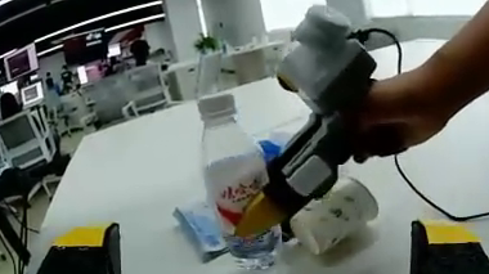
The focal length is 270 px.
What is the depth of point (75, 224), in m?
0.392
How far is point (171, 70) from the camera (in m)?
3.133
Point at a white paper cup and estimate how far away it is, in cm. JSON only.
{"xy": [328, 219], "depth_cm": 26.0}
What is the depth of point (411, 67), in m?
1.004
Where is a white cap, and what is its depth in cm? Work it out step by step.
Location: (214, 106)
Edge pixels: (198, 109), (234, 102)
Apparent size = sqrt((234 - 198)**2 + (109 - 102)**2) = 37 px
Real size ~ 3.0 cm
Distance = focal length * real size / apparent size = 270 * 3.0 / 37 = 21.9 cm
